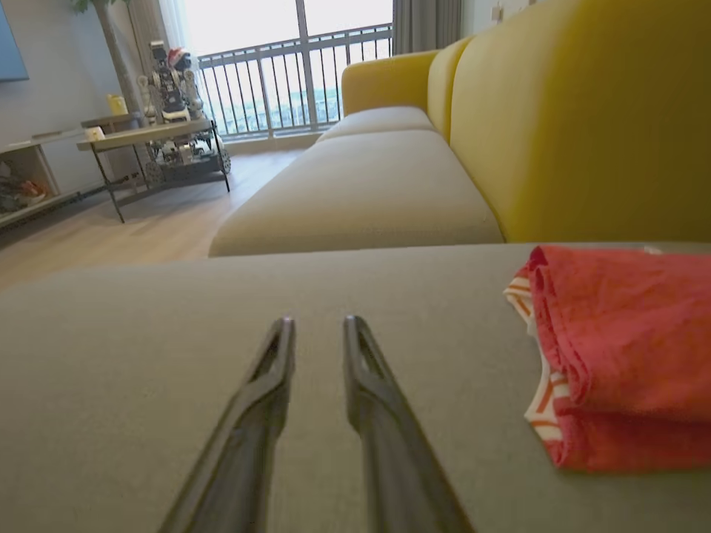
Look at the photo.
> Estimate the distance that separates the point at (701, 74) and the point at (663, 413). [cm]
Roughly 50.9 centimetres in a straight line.
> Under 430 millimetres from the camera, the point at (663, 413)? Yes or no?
yes
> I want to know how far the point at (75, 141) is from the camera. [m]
I'd estimate 2.368 metres.
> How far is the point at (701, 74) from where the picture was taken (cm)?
Its depth is about 48.7 centimetres.
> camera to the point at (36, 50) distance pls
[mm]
Its depth is about 2398 millimetres.
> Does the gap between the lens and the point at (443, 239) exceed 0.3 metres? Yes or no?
yes
